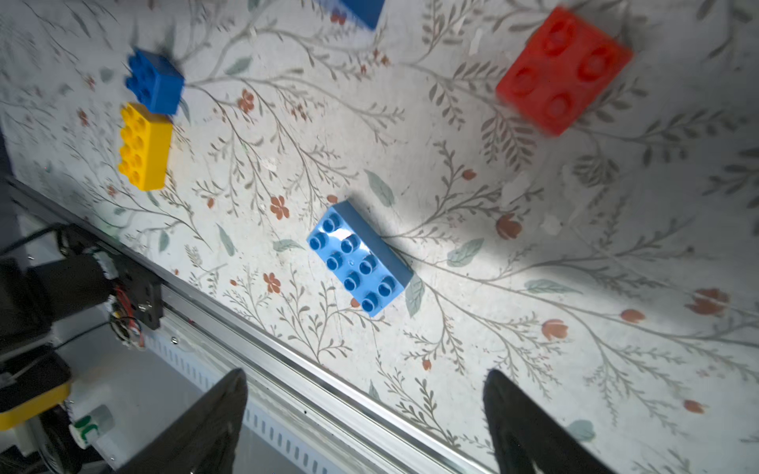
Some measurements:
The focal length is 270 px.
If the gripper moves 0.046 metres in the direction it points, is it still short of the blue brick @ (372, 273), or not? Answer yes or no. yes
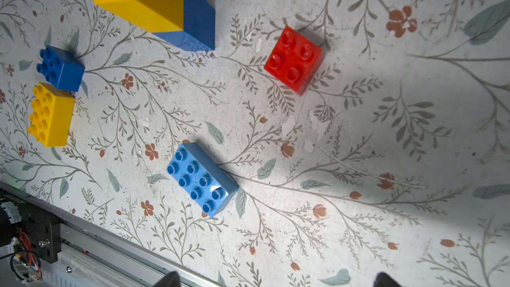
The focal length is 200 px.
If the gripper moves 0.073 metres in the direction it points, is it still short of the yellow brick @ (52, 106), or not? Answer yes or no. yes
